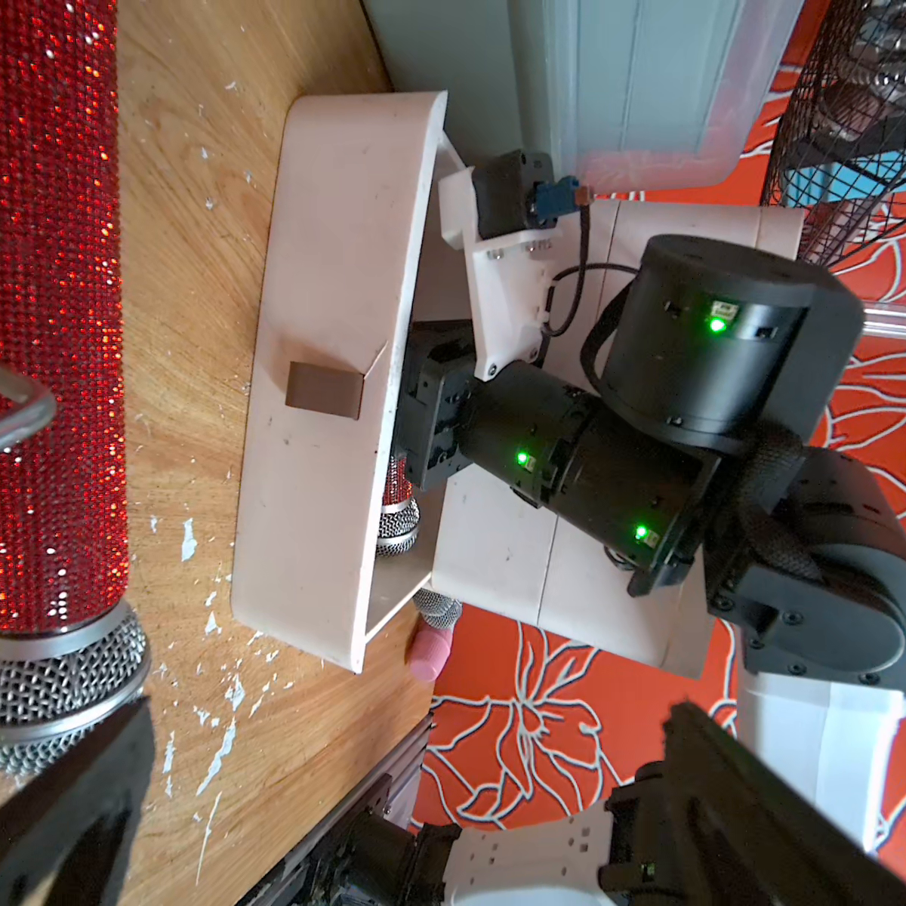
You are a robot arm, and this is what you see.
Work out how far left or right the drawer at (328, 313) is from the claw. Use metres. 0.033 m to the left.
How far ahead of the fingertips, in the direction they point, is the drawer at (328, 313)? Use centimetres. 17.9 cm.
